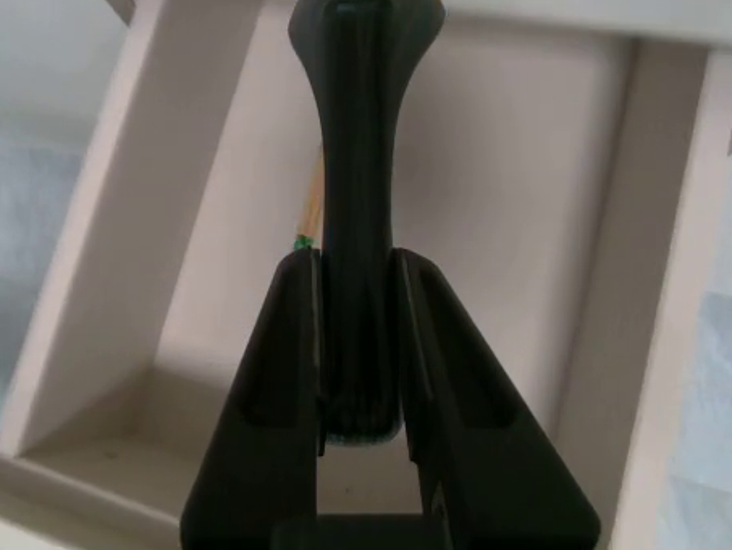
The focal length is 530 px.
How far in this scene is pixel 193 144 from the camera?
16.44 inches

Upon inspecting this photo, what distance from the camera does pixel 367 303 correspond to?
0.133 meters

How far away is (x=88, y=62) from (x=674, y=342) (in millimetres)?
470

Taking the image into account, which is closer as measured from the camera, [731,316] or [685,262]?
[685,262]

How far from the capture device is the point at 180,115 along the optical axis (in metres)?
0.388

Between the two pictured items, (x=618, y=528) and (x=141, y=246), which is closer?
(x=618, y=528)

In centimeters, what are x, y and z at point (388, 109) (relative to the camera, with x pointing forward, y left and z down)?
(15.0, -0.6, -4.7)

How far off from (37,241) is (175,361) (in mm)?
677

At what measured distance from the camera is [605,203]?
17.57 inches

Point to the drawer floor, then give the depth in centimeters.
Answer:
[513, 217], 45.2 centimeters

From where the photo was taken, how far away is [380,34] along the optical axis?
0.149 metres

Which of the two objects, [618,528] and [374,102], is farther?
[618,528]

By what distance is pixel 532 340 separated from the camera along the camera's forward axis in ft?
1.420

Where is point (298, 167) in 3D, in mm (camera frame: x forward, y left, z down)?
(473, 62, -97)

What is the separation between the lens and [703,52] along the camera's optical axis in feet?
1.058

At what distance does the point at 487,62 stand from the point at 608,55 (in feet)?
0.322

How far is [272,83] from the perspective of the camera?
46.9cm

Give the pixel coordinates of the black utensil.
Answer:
(357, 136)
